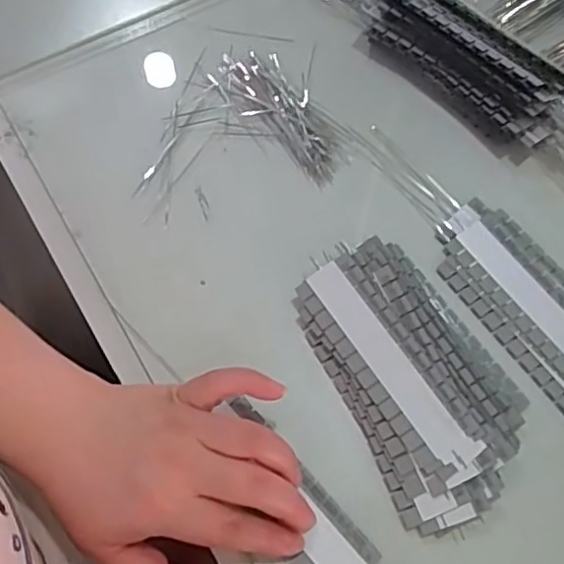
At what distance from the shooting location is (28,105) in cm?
45.0

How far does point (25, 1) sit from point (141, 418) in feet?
2.561

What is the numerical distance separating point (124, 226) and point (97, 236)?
0.059ft

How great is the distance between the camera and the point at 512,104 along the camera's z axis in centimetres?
41.8

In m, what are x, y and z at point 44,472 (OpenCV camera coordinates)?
(-0.113, 0.091, 0.309)

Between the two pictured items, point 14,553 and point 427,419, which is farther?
point 427,419

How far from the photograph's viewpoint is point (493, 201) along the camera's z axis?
0.424 metres

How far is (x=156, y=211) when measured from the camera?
0.417m

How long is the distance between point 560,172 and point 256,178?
0.209 m

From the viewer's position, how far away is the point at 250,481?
318mm

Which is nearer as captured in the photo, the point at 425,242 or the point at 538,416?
the point at 538,416

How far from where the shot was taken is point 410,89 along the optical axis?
45.6 cm

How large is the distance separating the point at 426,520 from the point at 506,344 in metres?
0.117

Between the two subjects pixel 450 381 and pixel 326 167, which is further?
pixel 326 167

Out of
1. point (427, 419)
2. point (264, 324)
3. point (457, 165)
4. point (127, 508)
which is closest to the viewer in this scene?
point (127, 508)

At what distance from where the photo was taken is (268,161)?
0.431 m

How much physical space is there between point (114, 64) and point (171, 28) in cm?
4.9

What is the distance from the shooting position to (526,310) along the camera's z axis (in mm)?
392

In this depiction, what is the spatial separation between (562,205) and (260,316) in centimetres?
21.7

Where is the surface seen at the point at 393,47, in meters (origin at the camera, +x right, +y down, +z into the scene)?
(0.079, -0.167, 0.450)

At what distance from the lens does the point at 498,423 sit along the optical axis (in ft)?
1.167

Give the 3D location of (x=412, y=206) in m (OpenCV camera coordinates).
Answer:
(0.087, -0.050, 0.424)

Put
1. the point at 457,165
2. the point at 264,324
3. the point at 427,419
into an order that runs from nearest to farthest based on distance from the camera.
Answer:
the point at 427,419 < the point at 264,324 < the point at 457,165
